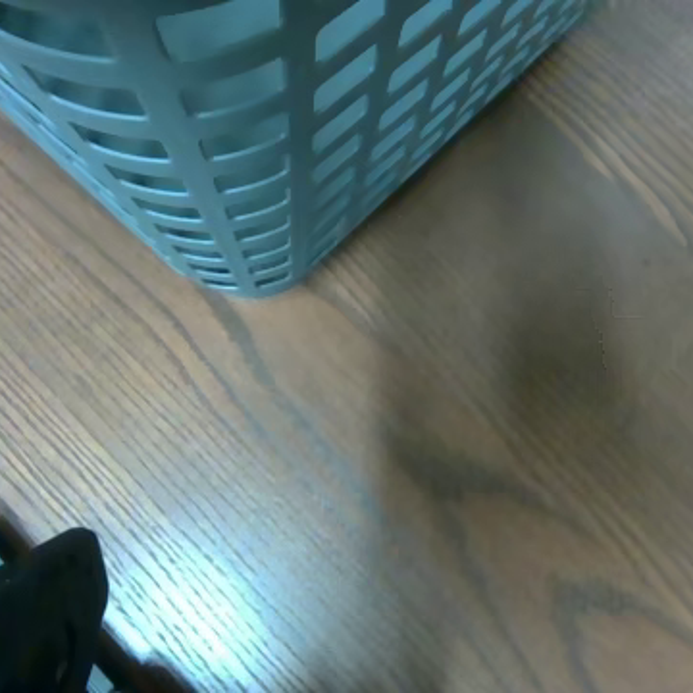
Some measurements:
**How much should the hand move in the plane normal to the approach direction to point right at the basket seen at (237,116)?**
4.1 cm to the left / 5.5 cm up.

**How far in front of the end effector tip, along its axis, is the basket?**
9.6 cm.

